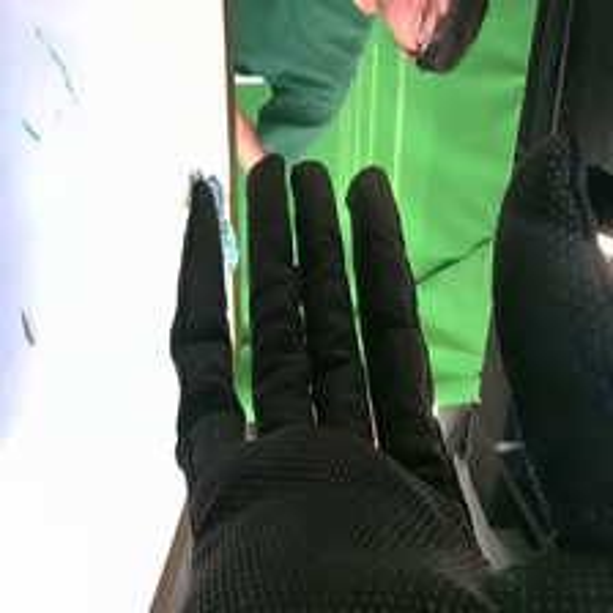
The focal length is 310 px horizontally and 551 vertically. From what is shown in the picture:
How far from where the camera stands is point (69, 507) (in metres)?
0.164

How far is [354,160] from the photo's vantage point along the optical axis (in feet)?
5.178

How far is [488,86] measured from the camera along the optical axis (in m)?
1.527

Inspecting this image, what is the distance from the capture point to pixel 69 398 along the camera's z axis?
164mm

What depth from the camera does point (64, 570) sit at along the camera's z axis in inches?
6.33

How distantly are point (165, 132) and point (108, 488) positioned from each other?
0.165 m

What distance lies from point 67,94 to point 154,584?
211 mm

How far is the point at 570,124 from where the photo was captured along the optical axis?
10.070ft

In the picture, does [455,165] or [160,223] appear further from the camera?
[455,165]

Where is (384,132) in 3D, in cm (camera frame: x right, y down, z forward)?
(37.9, -48.8, 156.1)

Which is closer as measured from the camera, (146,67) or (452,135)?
(146,67)

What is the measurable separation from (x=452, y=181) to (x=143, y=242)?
1666 millimetres

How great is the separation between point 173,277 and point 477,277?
178.2 centimetres

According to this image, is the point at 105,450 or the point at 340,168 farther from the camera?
the point at 340,168

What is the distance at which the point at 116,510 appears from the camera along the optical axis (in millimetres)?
204

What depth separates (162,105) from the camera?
25.9 centimetres

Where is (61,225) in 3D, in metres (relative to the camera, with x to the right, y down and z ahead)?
(-0.127, -0.023, 0.157)

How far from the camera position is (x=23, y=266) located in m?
0.138

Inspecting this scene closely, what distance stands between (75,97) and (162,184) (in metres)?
0.096

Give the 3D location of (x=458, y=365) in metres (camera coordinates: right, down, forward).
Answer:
(0.874, 0.203, 1.809)

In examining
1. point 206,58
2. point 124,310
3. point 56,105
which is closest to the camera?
point 56,105

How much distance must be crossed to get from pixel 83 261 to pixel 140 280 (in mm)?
59

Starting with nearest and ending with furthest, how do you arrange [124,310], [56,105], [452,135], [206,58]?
1. [56,105]
2. [124,310]
3. [206,58]
4. [452,135]
